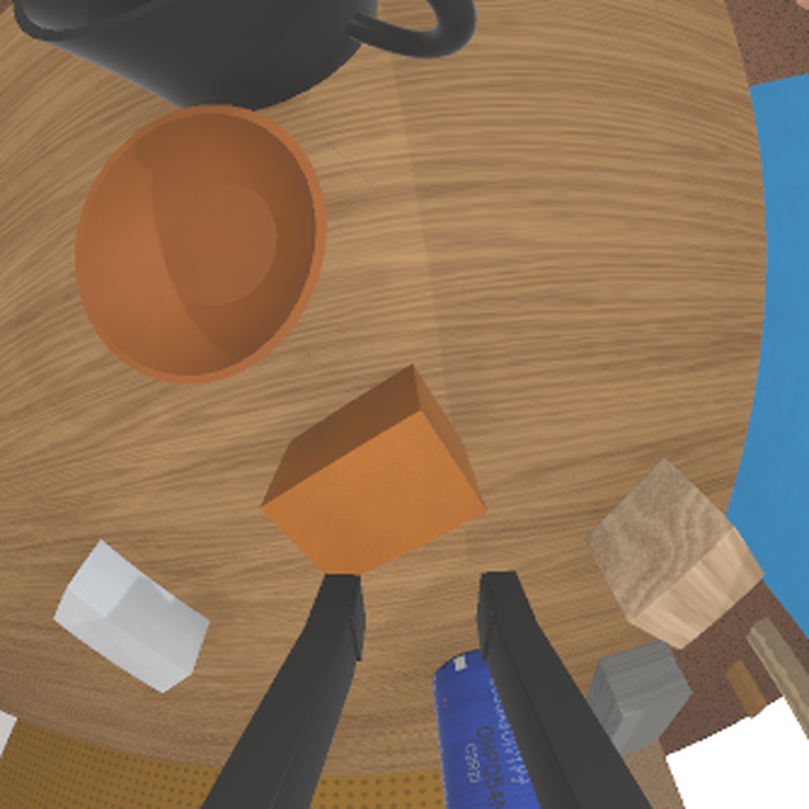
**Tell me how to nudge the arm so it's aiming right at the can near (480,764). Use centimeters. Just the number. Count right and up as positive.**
[+3.0, -11.7]

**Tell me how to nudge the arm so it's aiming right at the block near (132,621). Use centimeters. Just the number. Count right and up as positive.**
[-15.3, -5.3]

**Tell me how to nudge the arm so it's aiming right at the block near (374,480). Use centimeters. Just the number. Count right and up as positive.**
[-1.3, +4.0]

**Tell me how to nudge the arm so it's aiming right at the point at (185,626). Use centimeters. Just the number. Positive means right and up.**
[-13.5, -7.4]

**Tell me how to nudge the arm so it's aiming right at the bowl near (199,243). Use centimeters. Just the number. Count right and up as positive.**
[-7.8, +11.5]

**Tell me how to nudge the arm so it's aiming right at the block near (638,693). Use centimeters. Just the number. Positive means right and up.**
[+15.2, -14.9]

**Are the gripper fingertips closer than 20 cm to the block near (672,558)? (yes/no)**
Yes.

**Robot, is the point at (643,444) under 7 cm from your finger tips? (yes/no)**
No.

